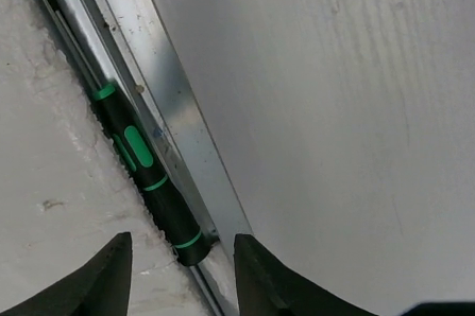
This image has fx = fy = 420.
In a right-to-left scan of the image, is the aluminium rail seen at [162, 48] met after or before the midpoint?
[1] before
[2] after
[2] after
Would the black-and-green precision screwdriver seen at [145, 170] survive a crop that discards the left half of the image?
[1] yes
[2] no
[2] no
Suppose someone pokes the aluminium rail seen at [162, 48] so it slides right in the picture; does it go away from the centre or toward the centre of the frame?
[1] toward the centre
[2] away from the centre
[1] toward the centre
